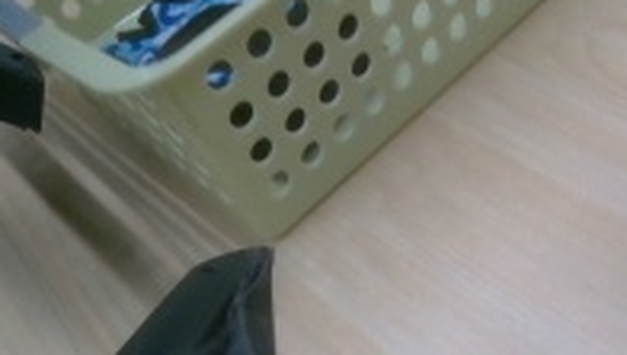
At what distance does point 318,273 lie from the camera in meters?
0.23

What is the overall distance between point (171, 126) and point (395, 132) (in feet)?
0.29

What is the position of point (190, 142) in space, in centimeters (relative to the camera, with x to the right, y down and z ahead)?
(-3.5, -1.0, 21.5)

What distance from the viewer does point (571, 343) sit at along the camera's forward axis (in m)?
0.18

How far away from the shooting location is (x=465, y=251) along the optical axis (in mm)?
219

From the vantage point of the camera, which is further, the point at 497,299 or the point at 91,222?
the point at 91,222

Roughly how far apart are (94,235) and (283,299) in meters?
0.10

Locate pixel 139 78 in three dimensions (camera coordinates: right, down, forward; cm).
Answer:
(-4.4, -2.5, 19.0)

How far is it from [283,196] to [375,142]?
0.04m

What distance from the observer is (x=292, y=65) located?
218mm

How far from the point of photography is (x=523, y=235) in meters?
0.21

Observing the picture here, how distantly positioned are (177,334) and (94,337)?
0.19m

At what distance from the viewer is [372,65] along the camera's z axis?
0.783ft

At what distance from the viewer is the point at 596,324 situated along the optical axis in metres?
0.19

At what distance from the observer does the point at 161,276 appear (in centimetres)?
26.0

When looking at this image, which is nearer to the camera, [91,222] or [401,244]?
[401,244]

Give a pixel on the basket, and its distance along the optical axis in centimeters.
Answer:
(379, 7), 23.4 centimeters

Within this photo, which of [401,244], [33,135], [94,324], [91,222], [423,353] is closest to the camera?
[423,353]
